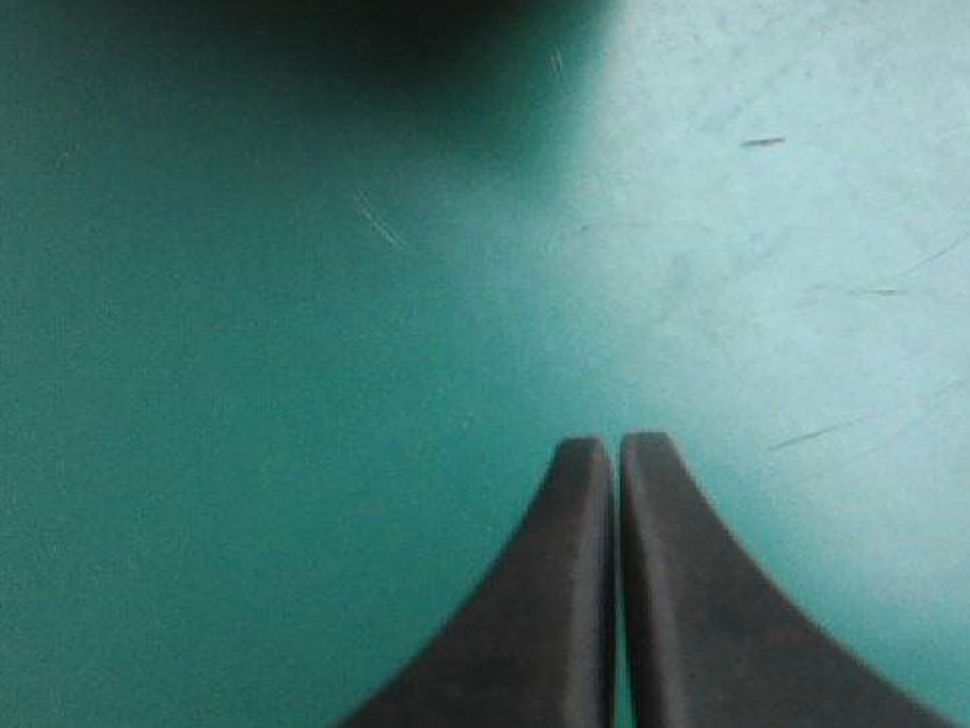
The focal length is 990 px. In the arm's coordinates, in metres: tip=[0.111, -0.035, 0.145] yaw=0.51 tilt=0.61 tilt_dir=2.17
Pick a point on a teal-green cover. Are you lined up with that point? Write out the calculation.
Teal-green cover: pixel (871, 221)
Where the gripper would land if lowered vertically: (636, 503)
Error right in the picture ~ 0.049 m
Error up in the picture ~ 0.055 m
Picture right, in the arm's axes = (cos(yaw), sin(yaw)) = (cos(0.51), sin(0.51)) = (0.873, 0.488)
Picture up, in the arm's axes = (-sin(yaw), cos(yaw)) = (-0.488, 0.873)
Move = error right * picture right + error up * picture up = 0.049 * (0.873, 0.488) + 0.055 * (-0.488, 0.873) = (0.016, 0.072) m
New position = tip + move = (0.111, -0.035) + (0.016, 0.072) = (0.127, 0.037) m
Distance to move = sqrt(0.016**2 + 0.072**2) = 0.074 m
Lined up (within 0.02 m)? 0.074 >= 0.02, so no
